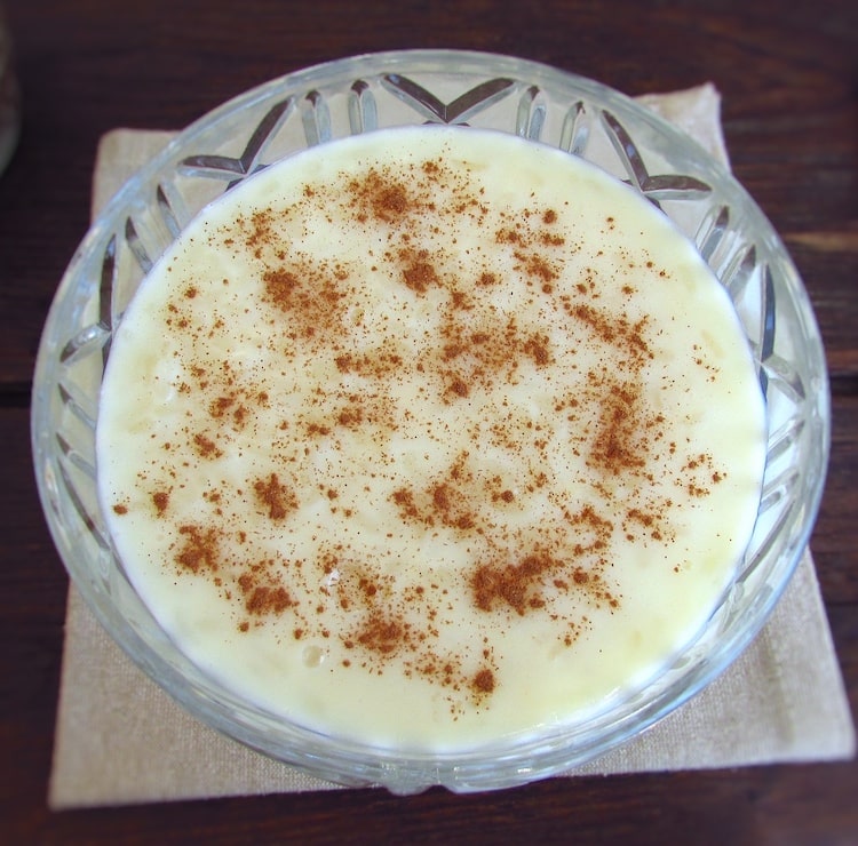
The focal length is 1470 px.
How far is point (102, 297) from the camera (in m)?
0.42
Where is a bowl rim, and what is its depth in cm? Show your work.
Pixel: (386, 758)
Edge pixels: (334, 61), (494, 787)
Apparent span = sqrt((494 - 334)^2 + (787 - 61)^2) = 743 px
Actual span: about 20.1 cm
Depth = focal length * actual span / apparent span = 1470 * 20.1 / 743 = 39.8 cm
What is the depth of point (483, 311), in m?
0.42
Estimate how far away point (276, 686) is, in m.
0.39
